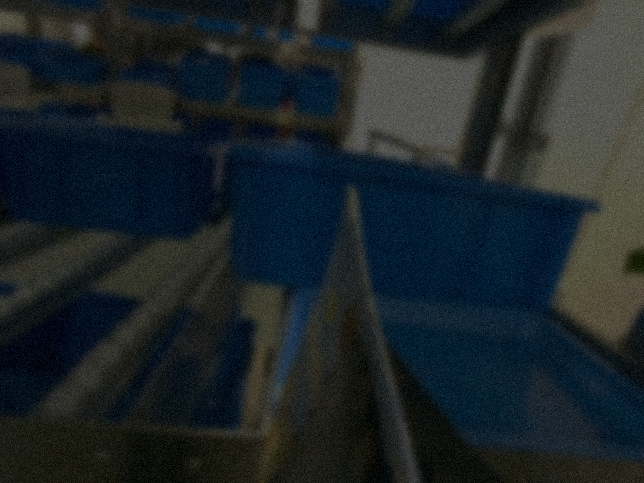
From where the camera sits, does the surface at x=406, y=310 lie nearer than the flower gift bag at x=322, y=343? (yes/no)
no
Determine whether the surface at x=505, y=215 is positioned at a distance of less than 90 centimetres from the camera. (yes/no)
yes
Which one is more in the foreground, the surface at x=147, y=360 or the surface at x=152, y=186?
surface at x=147, y=360
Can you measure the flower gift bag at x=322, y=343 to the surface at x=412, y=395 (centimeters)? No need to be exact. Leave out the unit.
7
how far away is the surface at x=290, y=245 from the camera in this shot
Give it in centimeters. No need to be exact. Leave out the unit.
47
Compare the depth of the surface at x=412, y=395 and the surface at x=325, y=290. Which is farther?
surface at x=325, y=290
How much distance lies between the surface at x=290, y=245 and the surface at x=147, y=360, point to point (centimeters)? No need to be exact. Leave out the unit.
19
